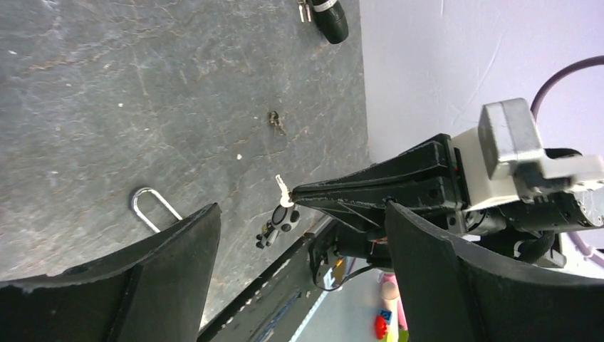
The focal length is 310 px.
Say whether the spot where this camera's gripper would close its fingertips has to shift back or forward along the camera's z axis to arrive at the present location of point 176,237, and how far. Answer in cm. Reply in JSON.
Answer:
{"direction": "back", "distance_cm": 5.1}

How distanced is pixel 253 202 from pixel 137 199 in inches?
5.72

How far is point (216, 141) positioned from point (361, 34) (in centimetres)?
51.2

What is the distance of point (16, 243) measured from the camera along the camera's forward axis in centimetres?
17.5

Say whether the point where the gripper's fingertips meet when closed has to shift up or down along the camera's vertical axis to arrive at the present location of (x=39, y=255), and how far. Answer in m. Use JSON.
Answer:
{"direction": "down", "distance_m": 0.032}

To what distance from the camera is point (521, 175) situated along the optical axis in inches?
7.28

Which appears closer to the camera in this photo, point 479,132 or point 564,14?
point 479,132

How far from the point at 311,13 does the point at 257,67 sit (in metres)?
0.180

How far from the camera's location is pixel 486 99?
2.160 feet

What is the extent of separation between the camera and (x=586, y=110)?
590 mm

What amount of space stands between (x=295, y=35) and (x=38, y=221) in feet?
1.213

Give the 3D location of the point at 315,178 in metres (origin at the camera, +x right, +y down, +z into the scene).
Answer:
(0.013, 0.010, 0.507)

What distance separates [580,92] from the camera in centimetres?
58.6

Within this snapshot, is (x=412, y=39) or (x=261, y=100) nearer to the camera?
(x=261, y=100)

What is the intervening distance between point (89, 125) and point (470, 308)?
238 millimetres

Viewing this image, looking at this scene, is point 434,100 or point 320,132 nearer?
point 320,132

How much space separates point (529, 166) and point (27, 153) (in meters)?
0.294

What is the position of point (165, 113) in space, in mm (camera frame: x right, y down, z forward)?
(-119, -49, 258)

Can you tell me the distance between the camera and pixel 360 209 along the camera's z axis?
0.863ft

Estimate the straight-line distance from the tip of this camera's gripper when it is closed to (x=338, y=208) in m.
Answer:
0.129

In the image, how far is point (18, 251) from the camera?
0.578ft

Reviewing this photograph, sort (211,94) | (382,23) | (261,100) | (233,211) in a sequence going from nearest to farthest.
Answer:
(211,94), (233,211), (261,100), (382,23)

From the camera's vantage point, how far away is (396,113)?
749 millimetres

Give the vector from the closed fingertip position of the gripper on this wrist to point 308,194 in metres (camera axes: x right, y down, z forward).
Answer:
(0.003, 0.001, 0.111)

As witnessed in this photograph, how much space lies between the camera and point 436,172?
22.9 cm

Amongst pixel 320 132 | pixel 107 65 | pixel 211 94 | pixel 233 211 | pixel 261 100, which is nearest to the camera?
pixel 107 65

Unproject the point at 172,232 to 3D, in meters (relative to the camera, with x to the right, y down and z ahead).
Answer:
(-0.045, 0.020, 0.104)
